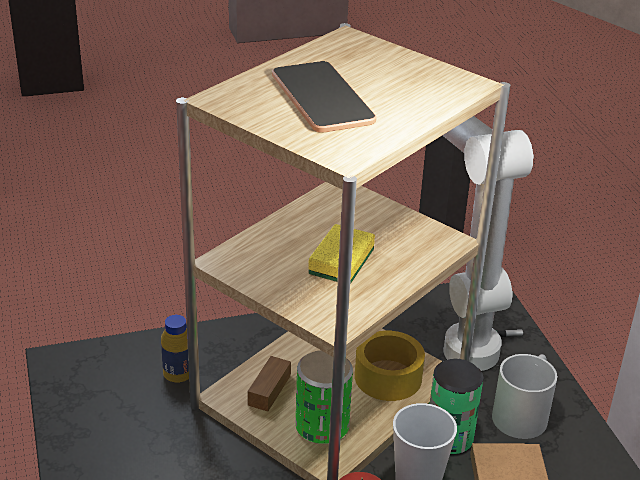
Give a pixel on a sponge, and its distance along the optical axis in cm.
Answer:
[329,254], 138.0 cm

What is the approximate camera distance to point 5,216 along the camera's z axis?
10.354ft

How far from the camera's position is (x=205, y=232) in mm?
3123

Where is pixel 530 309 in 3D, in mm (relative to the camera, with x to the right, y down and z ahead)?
(559, 185, 2880)

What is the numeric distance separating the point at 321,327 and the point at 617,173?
239.6 cm

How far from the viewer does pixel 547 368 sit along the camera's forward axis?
1513 mm

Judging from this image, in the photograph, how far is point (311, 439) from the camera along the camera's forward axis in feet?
4.79

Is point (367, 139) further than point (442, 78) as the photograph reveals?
No

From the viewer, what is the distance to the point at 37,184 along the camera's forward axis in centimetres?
330.4

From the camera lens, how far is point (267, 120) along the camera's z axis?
1231 mm

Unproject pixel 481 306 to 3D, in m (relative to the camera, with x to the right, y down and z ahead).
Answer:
(0.232, 0.095, 1.556)

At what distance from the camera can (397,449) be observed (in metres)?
1.37

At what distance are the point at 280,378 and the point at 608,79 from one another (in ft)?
9.38

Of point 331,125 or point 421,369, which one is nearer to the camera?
point 331,125

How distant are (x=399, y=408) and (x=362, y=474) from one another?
194mm

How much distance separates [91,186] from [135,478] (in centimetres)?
199.1

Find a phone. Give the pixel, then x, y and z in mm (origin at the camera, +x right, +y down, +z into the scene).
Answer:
[323,96], at (4, -168, 1267)

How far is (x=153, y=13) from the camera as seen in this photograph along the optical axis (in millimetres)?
4390
